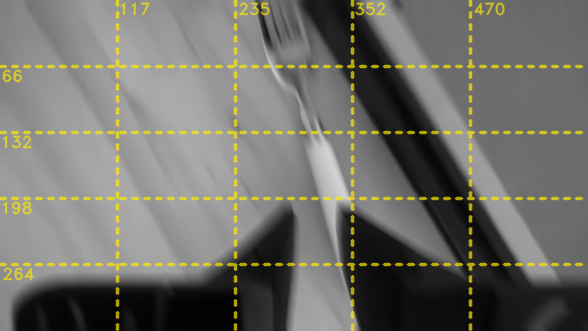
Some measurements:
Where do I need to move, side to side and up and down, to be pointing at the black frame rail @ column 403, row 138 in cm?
right 4.6 / up 1.6
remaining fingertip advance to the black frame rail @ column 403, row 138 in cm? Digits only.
5.0
